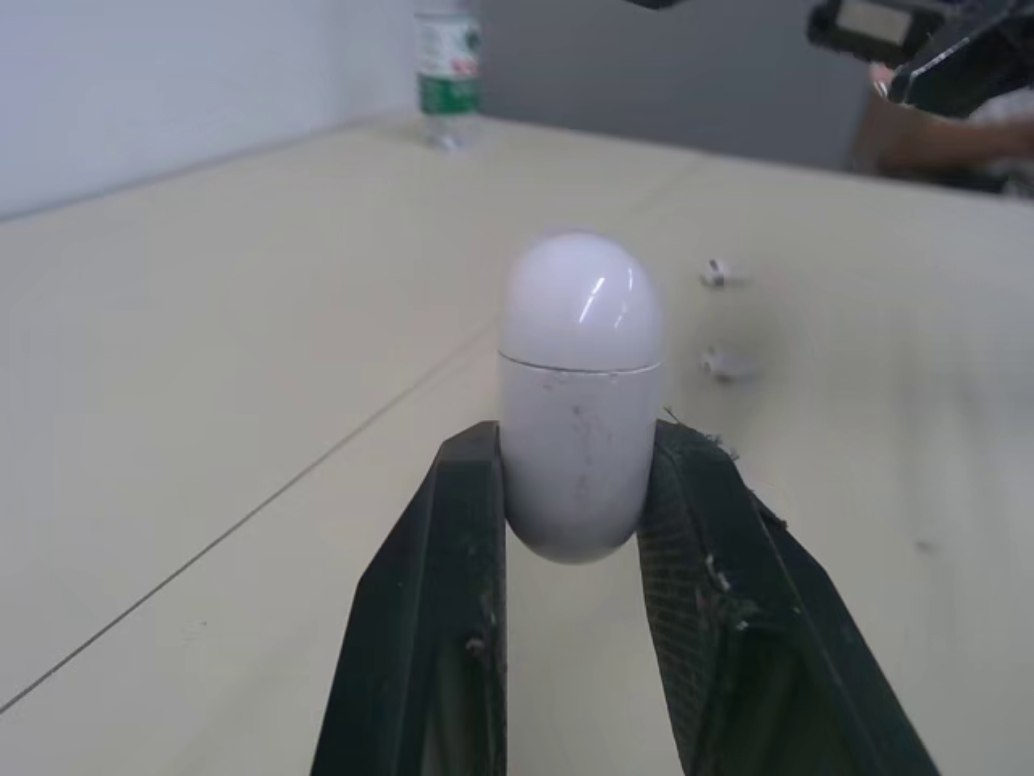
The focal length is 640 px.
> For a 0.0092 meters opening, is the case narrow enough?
Nope
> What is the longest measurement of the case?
0.043 meters
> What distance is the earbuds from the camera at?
0.324 meters
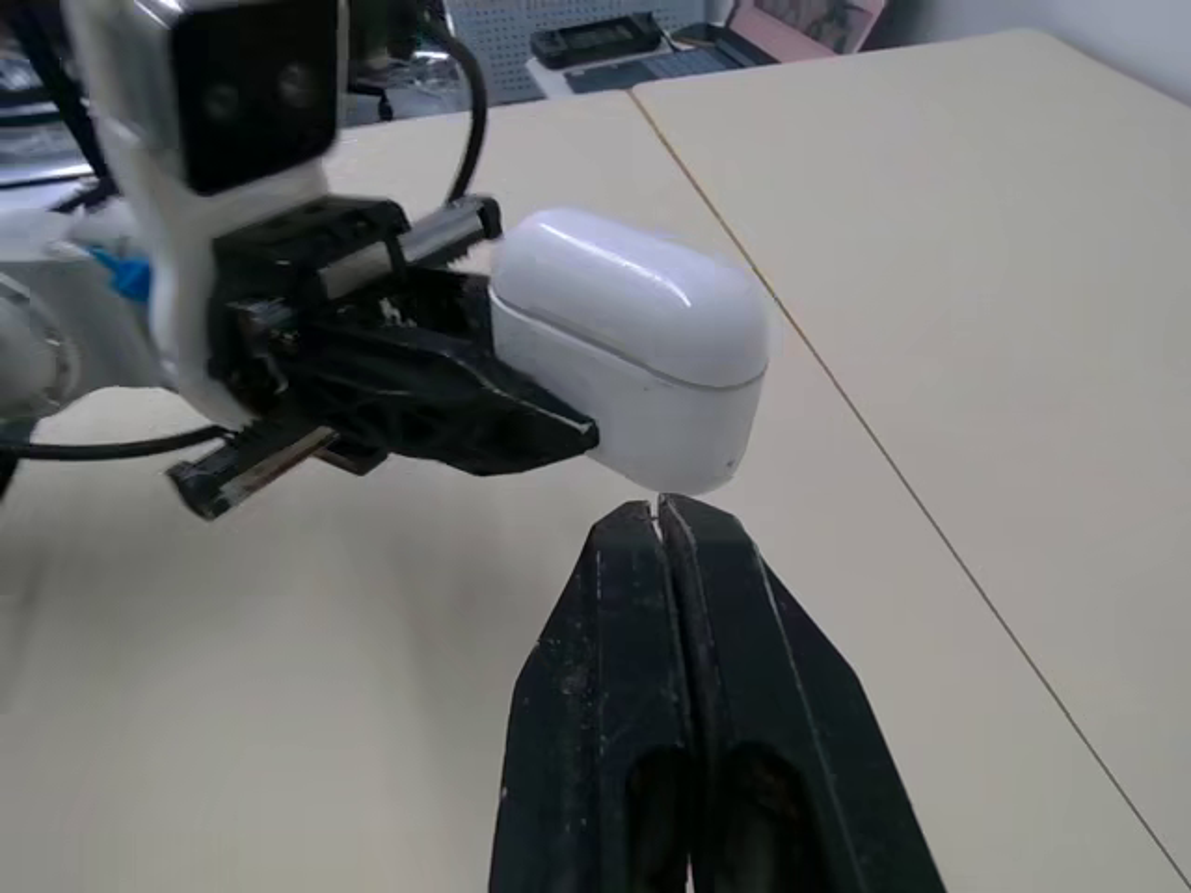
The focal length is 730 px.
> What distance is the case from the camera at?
0.111 meters
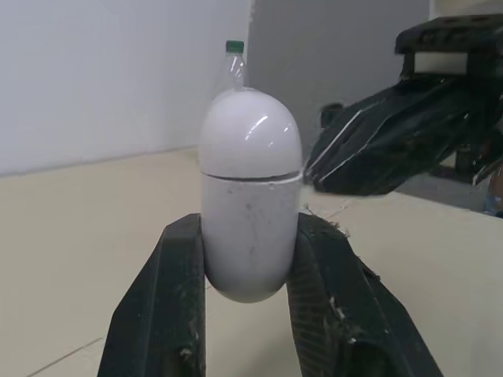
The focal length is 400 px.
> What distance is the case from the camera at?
0.076 meters
